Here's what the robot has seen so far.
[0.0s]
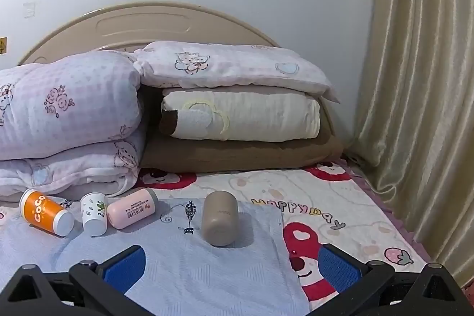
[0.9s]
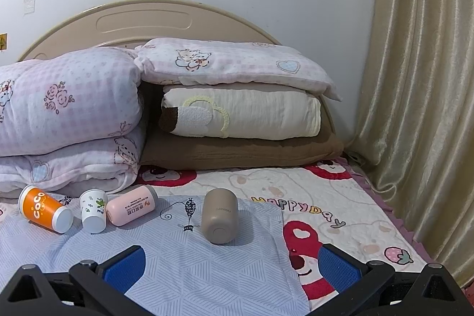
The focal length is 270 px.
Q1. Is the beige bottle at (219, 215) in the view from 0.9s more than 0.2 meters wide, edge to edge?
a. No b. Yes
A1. a.

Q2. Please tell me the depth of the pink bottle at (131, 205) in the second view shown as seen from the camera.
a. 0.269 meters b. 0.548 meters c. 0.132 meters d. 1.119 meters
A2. b.

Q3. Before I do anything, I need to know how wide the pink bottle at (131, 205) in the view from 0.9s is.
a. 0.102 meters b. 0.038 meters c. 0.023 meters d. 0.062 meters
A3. d.

